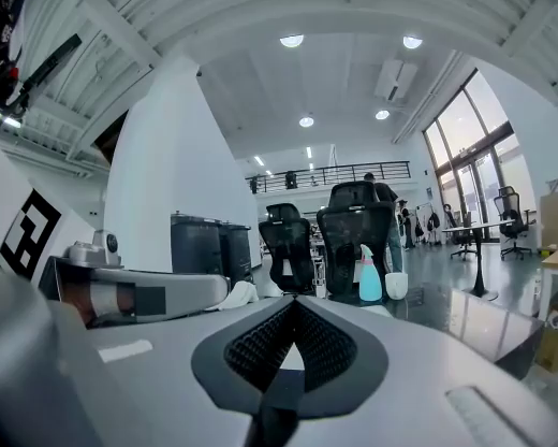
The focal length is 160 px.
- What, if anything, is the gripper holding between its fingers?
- The gripper doesn't appear to be holding anything.
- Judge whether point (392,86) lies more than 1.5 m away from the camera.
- yes
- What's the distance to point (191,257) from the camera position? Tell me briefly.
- Roughly 1.3 m.
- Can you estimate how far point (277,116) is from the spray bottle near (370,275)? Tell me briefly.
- Roughly 6.4 m.
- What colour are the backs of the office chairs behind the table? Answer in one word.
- Black
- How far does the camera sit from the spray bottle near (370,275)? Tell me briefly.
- Around 0.5 m.
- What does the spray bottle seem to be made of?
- The spray bottle seems to be made of plastic.
